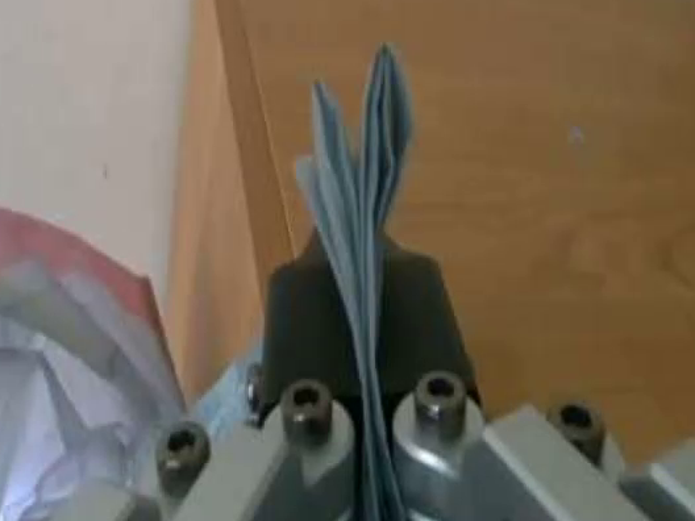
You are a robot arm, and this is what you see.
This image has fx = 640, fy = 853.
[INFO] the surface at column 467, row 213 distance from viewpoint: 0.252 metres.
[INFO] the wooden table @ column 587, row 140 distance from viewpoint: 0.315 metres.
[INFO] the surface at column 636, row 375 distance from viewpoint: 0.221 metres.
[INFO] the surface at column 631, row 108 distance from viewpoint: 0.351 metres.
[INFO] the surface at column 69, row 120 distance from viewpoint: 0.433 metres.
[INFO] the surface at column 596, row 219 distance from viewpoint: 0.273 metres.
